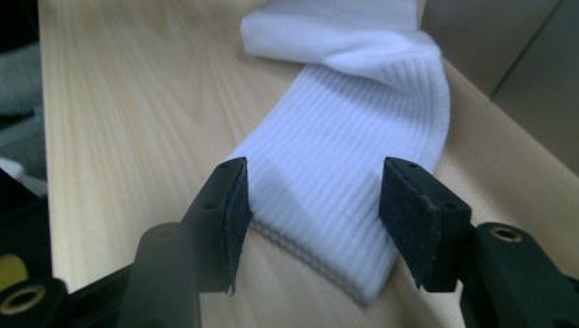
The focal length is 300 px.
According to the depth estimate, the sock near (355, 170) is 10 cm from the camera.
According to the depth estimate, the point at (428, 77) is 10 cm from the camera.
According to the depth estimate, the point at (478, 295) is 6 cm from the camera.
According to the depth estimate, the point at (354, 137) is 11 cm from the camera.
